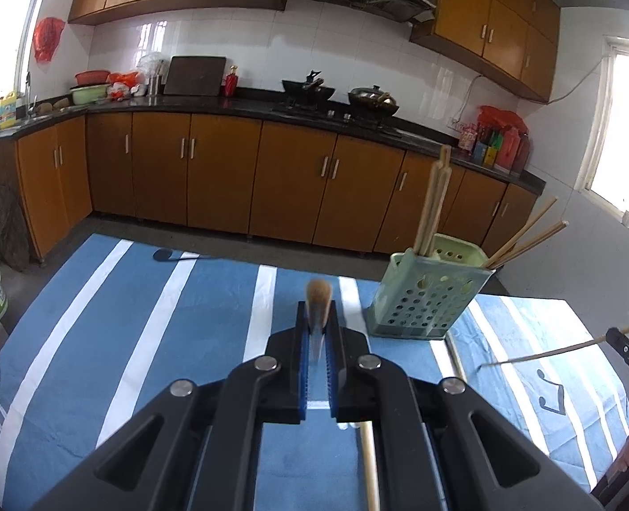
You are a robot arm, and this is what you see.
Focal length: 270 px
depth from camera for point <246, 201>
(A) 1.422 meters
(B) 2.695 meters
(A) 1.422 meters
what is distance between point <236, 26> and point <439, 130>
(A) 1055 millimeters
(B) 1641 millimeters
(B) 1641 millimeters
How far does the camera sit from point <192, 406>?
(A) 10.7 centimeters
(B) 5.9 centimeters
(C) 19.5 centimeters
(B) 5.9 centimeters
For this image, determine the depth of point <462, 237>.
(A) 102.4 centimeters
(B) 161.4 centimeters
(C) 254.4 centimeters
(B) 161.4 centimeters
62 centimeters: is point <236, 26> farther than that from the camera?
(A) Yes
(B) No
(A) Yes
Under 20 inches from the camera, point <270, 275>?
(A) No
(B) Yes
(B) Yes
